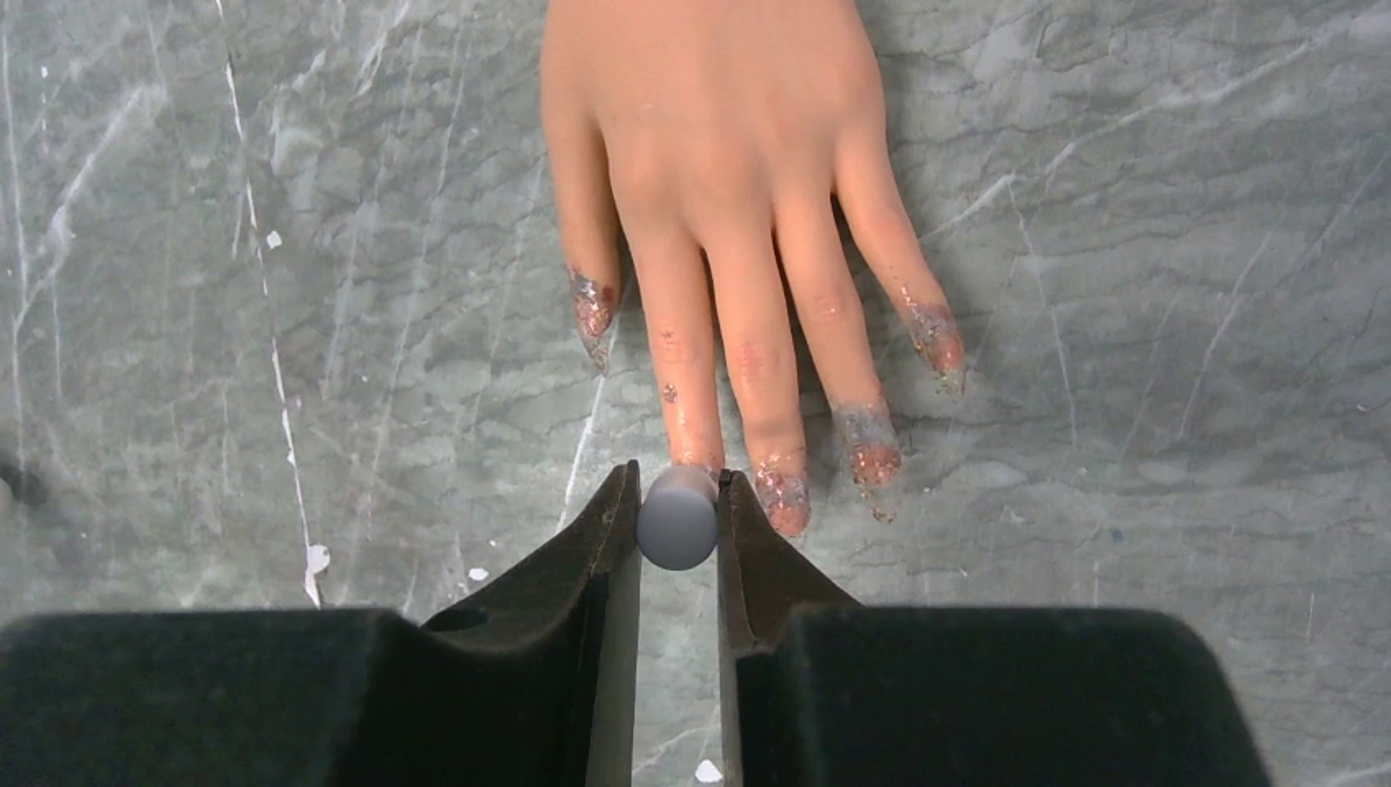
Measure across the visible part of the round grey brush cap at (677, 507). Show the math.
Actual size ~ 1.9 cm
Edge pixels: (677, 466), (677, 569)
Apparent size = 569 - 466 = 103 px
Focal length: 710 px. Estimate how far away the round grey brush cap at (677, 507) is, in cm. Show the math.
Distance = focal length * actual size / apparent size = 710 * 1.9 / 103 = 13.1 cm
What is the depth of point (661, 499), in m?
0.129
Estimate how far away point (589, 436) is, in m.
0.230
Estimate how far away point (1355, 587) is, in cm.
16.6
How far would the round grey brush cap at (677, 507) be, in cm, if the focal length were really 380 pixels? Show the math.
Distance = focal length * actual size / apparent size = 380 * 1.9 / 103 = 7.0 cm
